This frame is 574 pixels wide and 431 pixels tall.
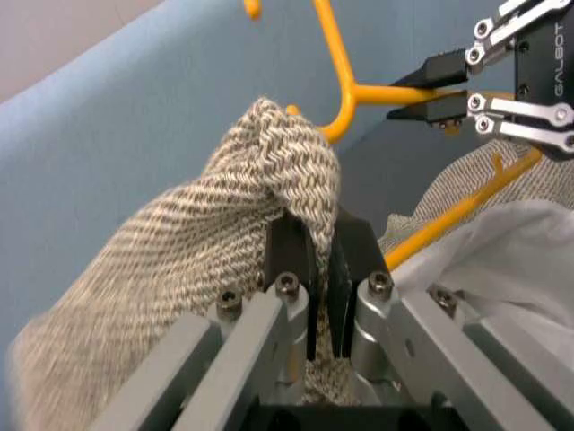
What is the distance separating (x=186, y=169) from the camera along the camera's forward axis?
1.872 feet

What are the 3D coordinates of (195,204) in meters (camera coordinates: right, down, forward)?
(-0.040, -0.004, 0.131)

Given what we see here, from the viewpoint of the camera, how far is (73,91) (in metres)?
0.475

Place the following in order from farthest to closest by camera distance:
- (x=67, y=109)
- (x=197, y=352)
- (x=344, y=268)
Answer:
(x=67, y=109)
(x=344, y=268)
(x=197, y=352)

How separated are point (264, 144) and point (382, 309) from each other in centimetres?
6.9

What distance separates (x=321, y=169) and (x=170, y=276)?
0.079 meters

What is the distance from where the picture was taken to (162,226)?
13.4 centimetres

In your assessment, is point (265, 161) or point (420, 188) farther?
point (420, 188)

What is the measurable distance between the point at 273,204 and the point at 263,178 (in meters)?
0.010

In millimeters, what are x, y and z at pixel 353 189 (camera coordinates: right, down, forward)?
(145, -43, 615)

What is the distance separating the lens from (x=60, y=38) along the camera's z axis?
0.527 meters

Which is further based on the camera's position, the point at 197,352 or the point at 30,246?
the point at 30,246

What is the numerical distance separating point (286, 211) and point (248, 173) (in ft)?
0.067

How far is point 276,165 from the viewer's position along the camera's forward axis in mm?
121

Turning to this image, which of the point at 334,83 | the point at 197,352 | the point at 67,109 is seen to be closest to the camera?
the point at 197,352

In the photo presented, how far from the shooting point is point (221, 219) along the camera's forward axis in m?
0.133

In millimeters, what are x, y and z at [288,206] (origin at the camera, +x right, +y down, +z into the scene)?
(1, -3, 123)

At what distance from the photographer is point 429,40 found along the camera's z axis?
2.254 ft

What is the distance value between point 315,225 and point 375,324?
3.7 centimetres

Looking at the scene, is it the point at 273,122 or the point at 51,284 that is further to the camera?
the point at 51,284

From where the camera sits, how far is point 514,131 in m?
0.199

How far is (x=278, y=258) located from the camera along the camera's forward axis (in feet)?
0.344

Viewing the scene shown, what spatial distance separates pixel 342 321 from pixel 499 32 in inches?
8.03
